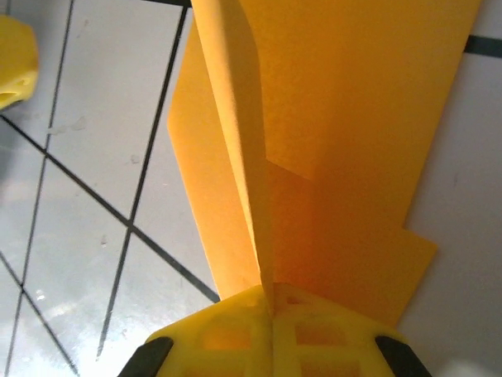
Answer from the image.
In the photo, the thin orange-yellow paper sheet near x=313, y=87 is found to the right of the gripper.
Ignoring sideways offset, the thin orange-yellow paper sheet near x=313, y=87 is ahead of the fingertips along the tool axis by 3.1 cm.
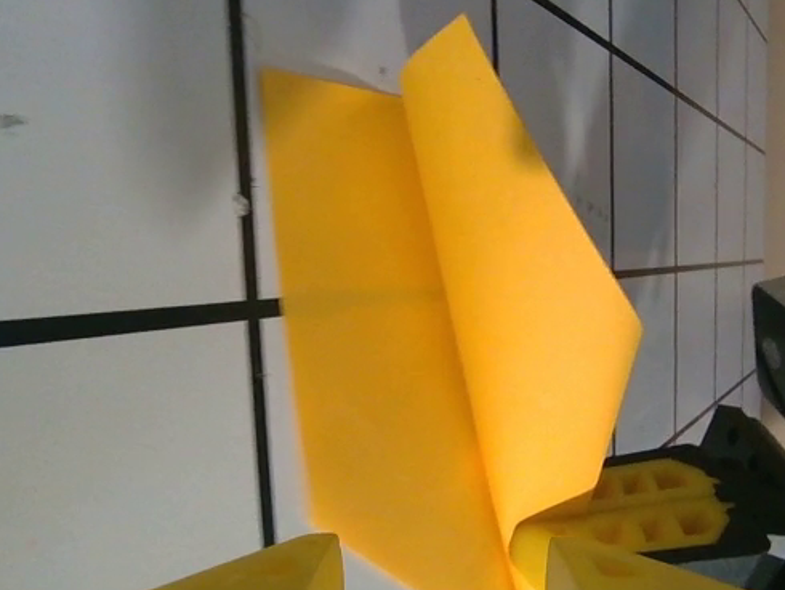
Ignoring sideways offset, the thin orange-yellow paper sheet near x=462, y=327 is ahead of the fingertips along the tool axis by 8.5 cm.
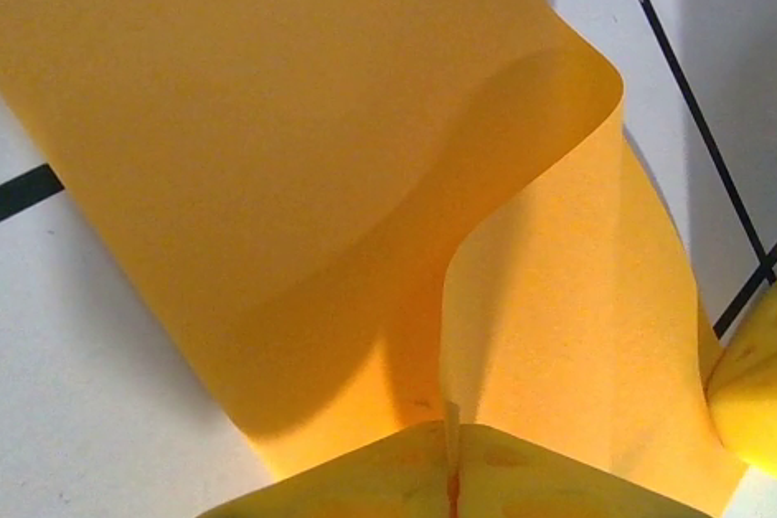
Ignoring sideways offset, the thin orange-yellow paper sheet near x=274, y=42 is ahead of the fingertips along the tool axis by 3.6 cm.
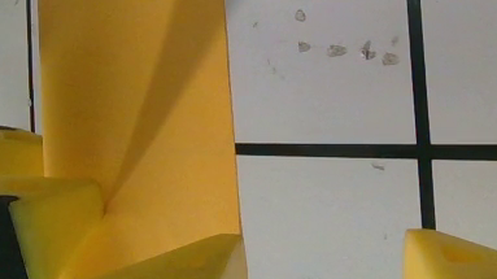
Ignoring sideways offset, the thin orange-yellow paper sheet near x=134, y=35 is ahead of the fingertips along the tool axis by 12.0 cm.
